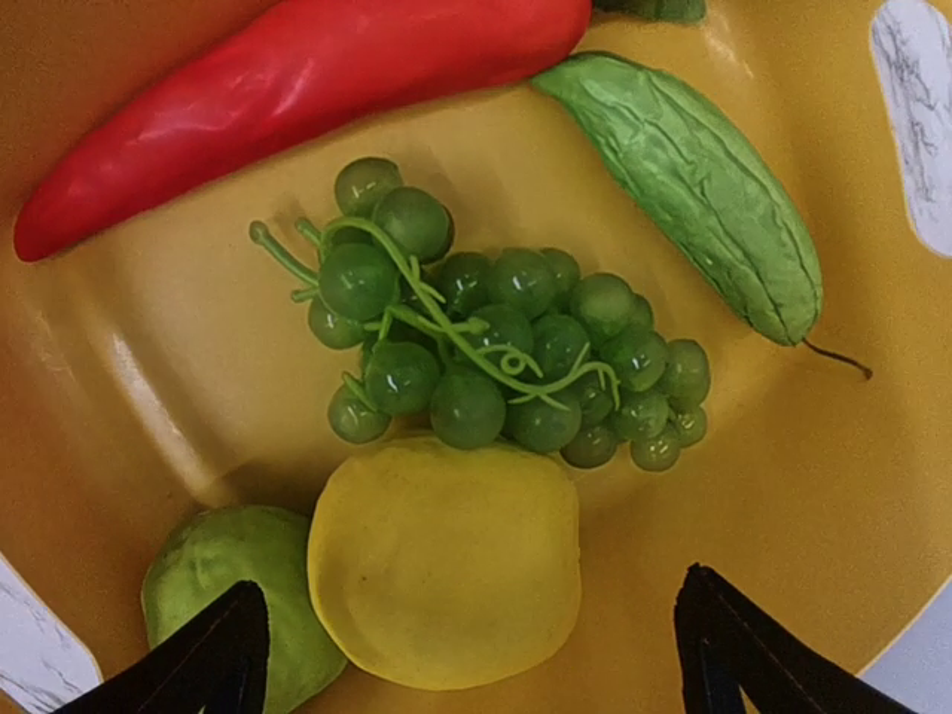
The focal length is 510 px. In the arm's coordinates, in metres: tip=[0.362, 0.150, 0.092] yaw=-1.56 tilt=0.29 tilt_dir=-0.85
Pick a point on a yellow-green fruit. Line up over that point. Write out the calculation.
Yellow-green fruit: pixel (444, 549)
Where the gripper would land: (456, 575)
Error right in the image ≈ -0.002 m
Error up in the image ≈ 0.005 m
Image right, in the arm's axes = (cos(yaw), sin(yaw)) = (cos(-1.56), sin(-1.56)) = (0.011, -1.000)
Image up, in the arm's axes = (-sin(yaw), cos(yaw)) = (1.000, 0.011)
Move = error right × image right + error up × image up = -0.002 × (0.011, -1.000) + 0.005 × (1.000, 0.011) = (0.005, 0.002) m
Target = tip + move = (0.362, 0.150) + (0.005, 0.002) = (0.367, 0.152) m
Distance to move = √(0.005² + 0.002²) = 0.005 m
Lined up already (within 0.02 m)? 0.005 < 0.02, so yes
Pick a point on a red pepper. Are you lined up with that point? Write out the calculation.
Red pepper: pixel (316, 66)
Where the gripper would land: (456, 575)
Error right in the image ≈ -0.023 m
Error up in the image ≈ 0.110 m
Image right, in the arm's axes = (cos(yaw), sin(yaw)) = (cos(-1.56), sin(-1.56)) = (0.011, -1.000)
Image up, in the arm's axes = (-sin(yaw), cos(yaw)) = (1.000, 0.011)
Move = error right × image right + error up × image up = -0.023 × (0.011, -1.000) + 0.110 × (1.000, 0.011) = (0.110, 0.024) m
Target = tip + move = (0.362, 0.150) + (0.110, 0.024) = (0.472, 0.174) m
Distance to move = √(0.110² + 0.024²) = 0.113 m
Lined up (within 0.02 m)? 0.113 ≥ 0.02, so no
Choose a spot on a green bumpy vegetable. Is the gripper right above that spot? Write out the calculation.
Green bumpy vegetable: pixel (673, 149)
Where the gripper would land: (456, 575)
Error right in the image ≈ 0.067 m
Error up in the image ≈ 0.093 m
Image right, in the arm's axes = (cos(yaw), sin(yaw)) = (cos(-1.56), sin(-1.56)) = (0.011, -1.000)
Image up, in the arm's axes = (-sin(yaw), cos(yaw)) = (1.000, 0.011)
Move = error right × image right + error up × image up = 0.067 × (0.011, -1.000) + 0.093 × (1.000, 0.011) = (0.094, -0.066) m
Target = tip + move = (0.362, 0.150) + (0.094, -0.066) = (0.456, 0.084) m
Distance to move = √(0.094² + (-0.066)²) = 0.115 m
Lined up (within 0.02 m)? 0.115 ≥ 0.02, so no
